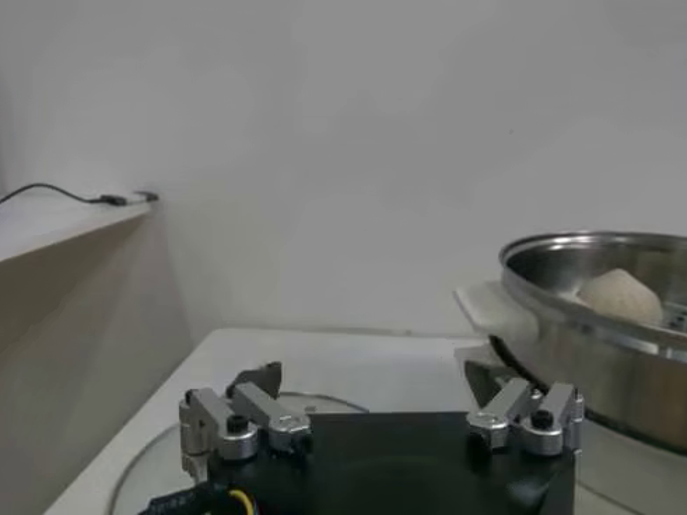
Depth of the spot at pixel (126, 389) from the viewer?
[a] 42 cm
[b] 84 cm
b
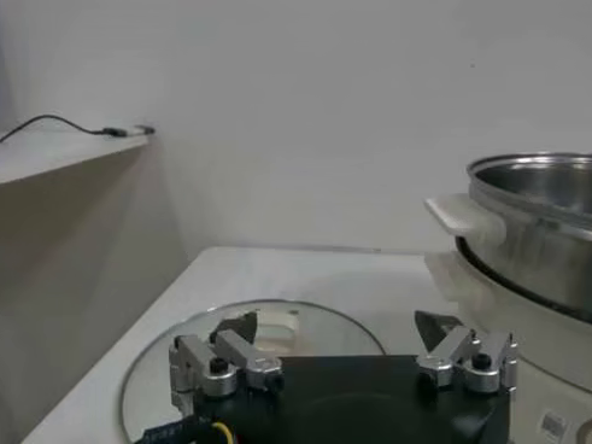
Depth of the spot at pixel (373, 28) from the viewer?
[a] 98 cm
[b] 61 cm
b
